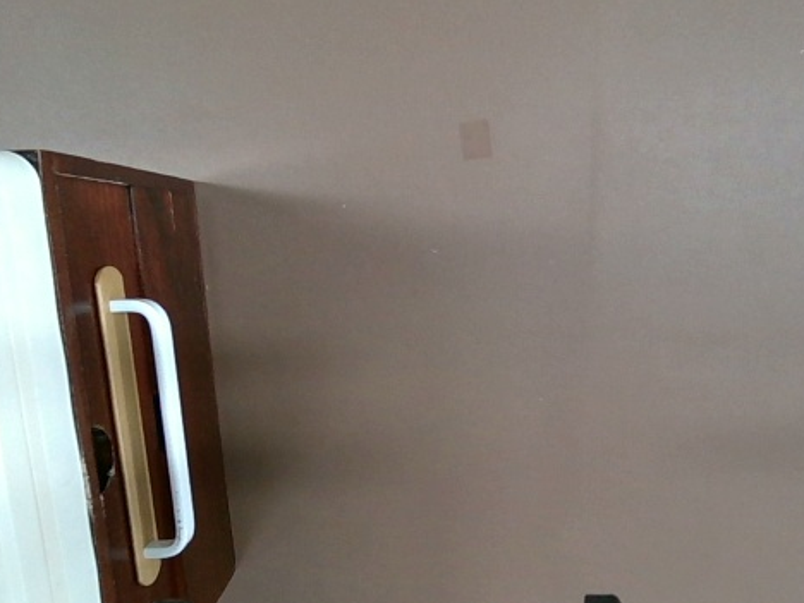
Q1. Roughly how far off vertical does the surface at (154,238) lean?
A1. 1 degree

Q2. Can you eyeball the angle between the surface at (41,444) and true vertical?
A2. 1 degree

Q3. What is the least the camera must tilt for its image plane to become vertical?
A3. 83 degrees

